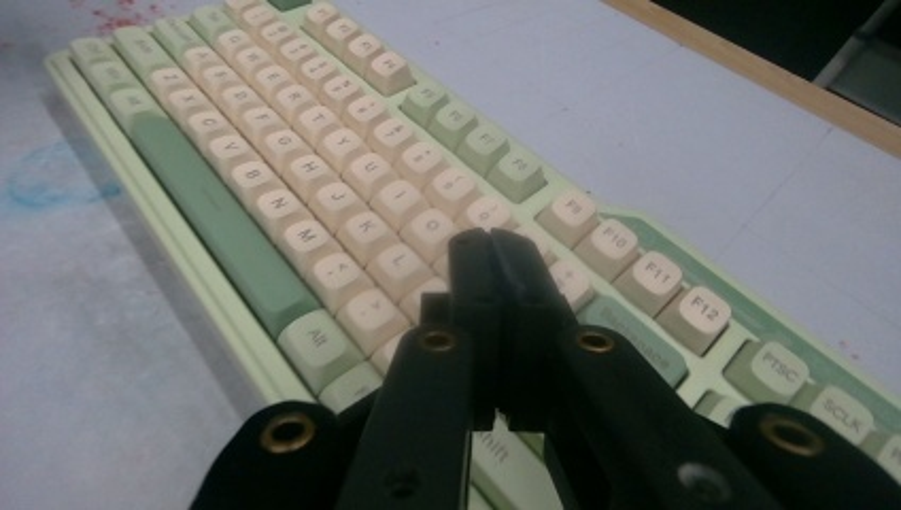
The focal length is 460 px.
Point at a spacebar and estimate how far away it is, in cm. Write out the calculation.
Position in the image: (277, 294)
Endpoints: (199, 234), (238, 205)
Apparent size = sqrt((238 - 199)**2 + (234 - 205)**2) = 49 px
Real size ~ 1.7 cm
Distance = focal length * real size / apparent size = 460 * 1.7 / 49 = 16.0 cm
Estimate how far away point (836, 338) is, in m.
0.202
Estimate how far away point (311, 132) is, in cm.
19.5
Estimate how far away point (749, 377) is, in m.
0.143
